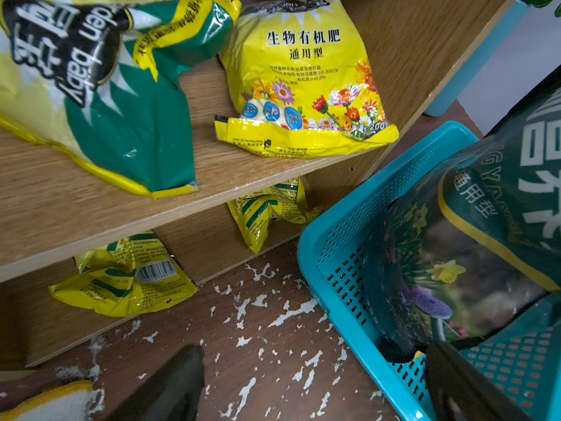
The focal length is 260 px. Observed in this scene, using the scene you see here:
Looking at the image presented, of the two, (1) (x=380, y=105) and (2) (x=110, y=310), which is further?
(2) (x=110, y=310)

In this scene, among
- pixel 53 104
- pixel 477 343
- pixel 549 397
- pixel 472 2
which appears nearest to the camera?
pixel 53 104

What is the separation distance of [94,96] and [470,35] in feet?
0.65

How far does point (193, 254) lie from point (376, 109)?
216 millimetres

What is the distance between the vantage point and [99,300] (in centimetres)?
19.5

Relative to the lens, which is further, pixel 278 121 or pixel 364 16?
pixel 364 16

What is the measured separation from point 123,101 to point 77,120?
0.02 metres

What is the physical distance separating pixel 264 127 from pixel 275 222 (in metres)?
0.17

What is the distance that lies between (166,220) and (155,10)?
8.7 cm

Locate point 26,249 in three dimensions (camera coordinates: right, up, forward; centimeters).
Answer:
(-10.0, -1.5, 11.4)

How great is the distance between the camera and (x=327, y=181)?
0.31 meters

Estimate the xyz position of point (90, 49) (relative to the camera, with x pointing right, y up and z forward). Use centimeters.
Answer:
(-6.9, 5.5, 10.3)

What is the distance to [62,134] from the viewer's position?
0.12 m

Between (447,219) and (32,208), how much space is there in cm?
22.9

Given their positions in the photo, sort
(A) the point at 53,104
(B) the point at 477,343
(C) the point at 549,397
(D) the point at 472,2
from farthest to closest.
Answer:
(C) the point at 549,397
(B) the point at 477,343
(D) the point at 472,2
(A) the point at 53,104

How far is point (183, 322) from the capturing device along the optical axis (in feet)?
0.86

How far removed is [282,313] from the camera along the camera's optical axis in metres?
0.28

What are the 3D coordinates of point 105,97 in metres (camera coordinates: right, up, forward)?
(-0.070, 0.042, 0.112)

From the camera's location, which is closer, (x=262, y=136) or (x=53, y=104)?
(x=53, y=104)

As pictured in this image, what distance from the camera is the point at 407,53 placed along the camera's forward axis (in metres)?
0.18

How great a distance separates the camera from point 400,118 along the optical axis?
0.20 metres

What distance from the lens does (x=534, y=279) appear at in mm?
140

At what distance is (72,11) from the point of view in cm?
10.2
